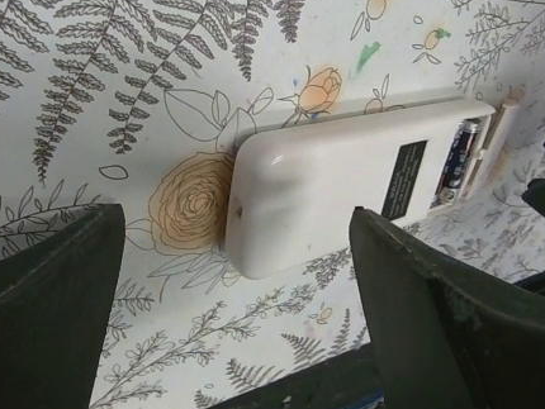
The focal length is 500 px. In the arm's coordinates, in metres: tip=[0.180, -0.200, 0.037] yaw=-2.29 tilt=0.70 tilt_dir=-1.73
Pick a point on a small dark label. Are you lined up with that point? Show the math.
Small dark label: at (410, 155)
Spot straight below the gripper: (199, 187)
Error right in the image ≈ 0.081 m
Error up in the image ≈ -0.005 m (as if seen from straight overhead; perspective puts the point's pixel above the landing spot)
Image right, in the arm's axes = (cos(yaw), sin(yaw)) = (cos(-2.29), sin(-2.29)) = (-0.659, -0.752)
Image up, in the arm's axes = (-sin(yaw), cos(yaw)) = (0.752, -0.659)
Move = error right * image right + error up * image up = 0.081 * (-0.659, -0.752) + (-0.005) * (0.752, -0.659) = (-0.057, -0.058) m
Goal = tip + move = (0.180, -0.200) + (-0.057, -0.058) = (0.123, -0.258) m
Length of the move = sqrt((-0.057)^2 + (-0.058)^2) = 0.081 m
Lined up (within 0.02 m)? 0.081 >= 0.02, so no
